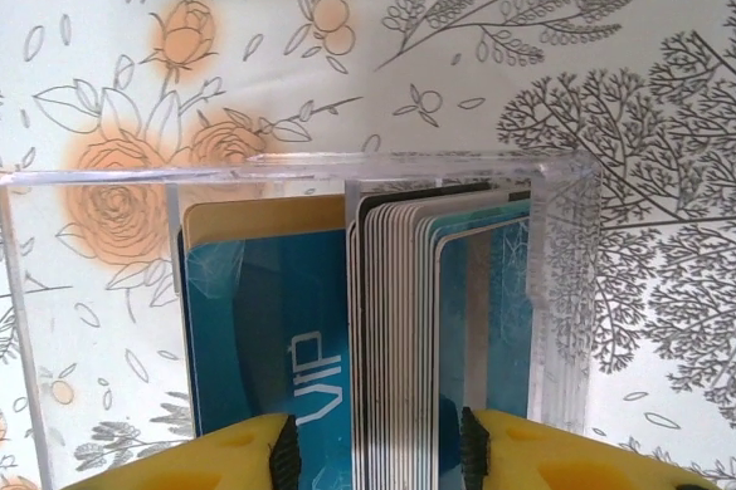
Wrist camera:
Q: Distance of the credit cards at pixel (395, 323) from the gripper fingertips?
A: 21 millimetres
